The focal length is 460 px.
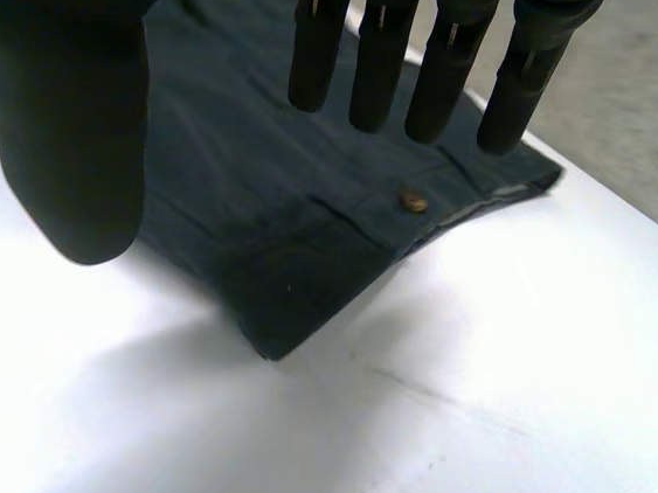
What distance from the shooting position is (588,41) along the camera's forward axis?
555 mm

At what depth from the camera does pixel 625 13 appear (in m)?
0.526

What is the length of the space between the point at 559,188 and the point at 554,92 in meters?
0.176

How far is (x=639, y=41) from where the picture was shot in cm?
52.7

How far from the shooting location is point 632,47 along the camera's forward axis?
531 millimetres

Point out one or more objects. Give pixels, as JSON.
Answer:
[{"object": "small button", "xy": [411, 200]}]

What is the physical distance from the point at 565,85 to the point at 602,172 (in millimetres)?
119

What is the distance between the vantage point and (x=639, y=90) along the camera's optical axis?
53.9cm

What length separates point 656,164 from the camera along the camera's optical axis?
547 mm

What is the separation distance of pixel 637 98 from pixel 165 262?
0.563 metres

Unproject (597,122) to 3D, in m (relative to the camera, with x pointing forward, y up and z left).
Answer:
(0.573, 0.154, -0.331)

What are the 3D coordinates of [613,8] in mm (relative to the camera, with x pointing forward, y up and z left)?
(532, 275, -328)

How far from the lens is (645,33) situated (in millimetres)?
522

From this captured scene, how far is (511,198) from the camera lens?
452 millimetres
